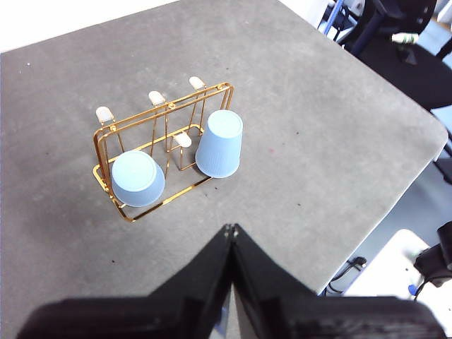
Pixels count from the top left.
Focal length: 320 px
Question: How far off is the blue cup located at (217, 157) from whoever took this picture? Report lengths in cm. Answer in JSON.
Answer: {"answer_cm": 52.9}

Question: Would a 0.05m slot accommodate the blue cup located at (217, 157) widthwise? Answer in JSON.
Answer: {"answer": false}

